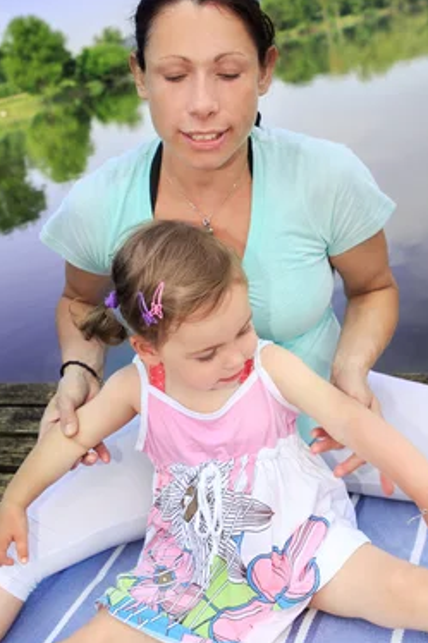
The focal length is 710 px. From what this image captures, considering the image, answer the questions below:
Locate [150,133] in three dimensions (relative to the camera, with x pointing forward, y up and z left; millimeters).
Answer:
(12409, 3297, 1117)

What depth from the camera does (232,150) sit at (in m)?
1.79

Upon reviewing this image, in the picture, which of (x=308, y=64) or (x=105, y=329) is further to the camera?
(x=308, y=64)

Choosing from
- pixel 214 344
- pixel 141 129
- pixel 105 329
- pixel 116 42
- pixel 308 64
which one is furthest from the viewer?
pixel 116 42

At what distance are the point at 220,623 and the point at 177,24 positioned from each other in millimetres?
1389

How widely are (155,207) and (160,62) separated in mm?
401

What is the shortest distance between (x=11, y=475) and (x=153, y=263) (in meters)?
1.42

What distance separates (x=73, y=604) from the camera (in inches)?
75.0

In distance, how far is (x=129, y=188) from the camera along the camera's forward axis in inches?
79.1

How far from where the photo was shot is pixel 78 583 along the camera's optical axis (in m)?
1.98

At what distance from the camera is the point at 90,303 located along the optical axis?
2.29 meters

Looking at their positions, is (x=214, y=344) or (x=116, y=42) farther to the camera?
(x=116, y=42)

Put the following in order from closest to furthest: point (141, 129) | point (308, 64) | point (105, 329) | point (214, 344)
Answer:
point (214, 344) < point (105, 329) < point (141, 129) < point (308, 64)

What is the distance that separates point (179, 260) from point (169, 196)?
439mm

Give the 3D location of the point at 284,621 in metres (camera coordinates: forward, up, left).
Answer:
(1.59, -0.67, -0.16)

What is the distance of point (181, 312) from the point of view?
61.9 inches

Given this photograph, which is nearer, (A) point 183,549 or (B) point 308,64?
(A) point 183,549

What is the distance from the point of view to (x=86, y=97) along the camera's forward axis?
1273 inches

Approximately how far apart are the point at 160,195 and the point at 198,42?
448mm

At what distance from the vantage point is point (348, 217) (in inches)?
76.0

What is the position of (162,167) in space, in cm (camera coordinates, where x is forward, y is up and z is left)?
(202, 44, 15)

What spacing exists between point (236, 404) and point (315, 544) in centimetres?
36

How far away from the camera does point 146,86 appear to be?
185cm
